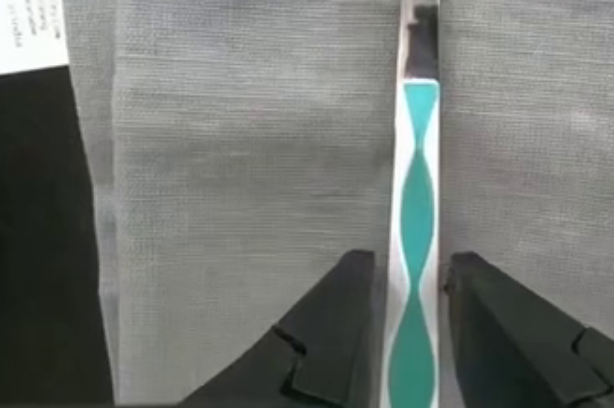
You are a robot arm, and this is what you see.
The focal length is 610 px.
Answer left or right: which side of the hand is the napkin at column 238, row 128 on in the photo? left
Going by the image alone, is the napkin at column 238, row 128 on the right or the left of the fork at column 416, row 128? left
Considering only down and up in the image, which one brings the gripper closer to the napkin at column 238, row 128? up
In the camera frame, which vertical direction should the end effector take to move away from the fork at column 416, row 128: up or down? down
